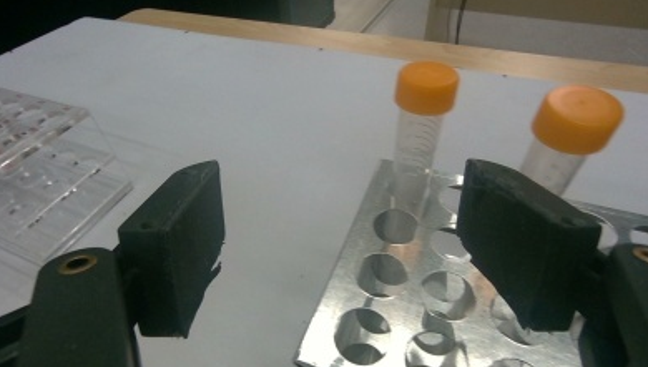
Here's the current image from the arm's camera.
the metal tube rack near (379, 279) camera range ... 130 mm
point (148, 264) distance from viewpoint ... 68 mm
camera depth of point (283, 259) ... 224 mm
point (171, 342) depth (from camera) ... 189 mm
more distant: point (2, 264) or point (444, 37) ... Point (444, 37)
